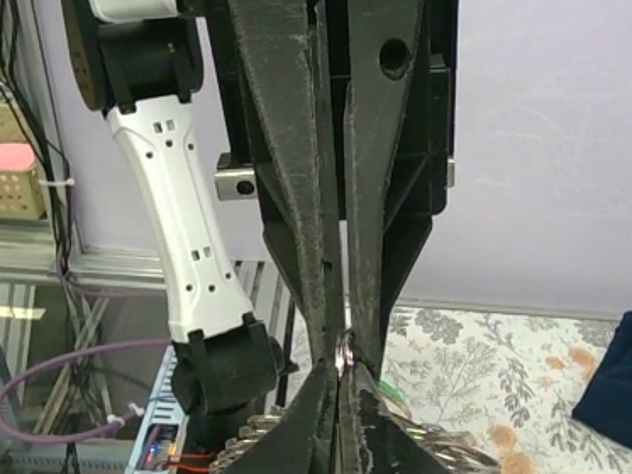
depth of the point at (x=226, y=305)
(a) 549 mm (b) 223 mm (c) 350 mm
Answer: a
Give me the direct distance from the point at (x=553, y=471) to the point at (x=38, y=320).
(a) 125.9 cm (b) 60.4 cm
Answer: b
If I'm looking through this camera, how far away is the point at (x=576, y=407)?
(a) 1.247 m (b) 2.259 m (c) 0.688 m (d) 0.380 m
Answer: c
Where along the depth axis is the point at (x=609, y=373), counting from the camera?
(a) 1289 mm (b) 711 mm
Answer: b
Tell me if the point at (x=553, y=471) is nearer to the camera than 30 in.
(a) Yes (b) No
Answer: a
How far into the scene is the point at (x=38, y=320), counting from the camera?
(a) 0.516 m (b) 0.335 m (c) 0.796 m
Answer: c
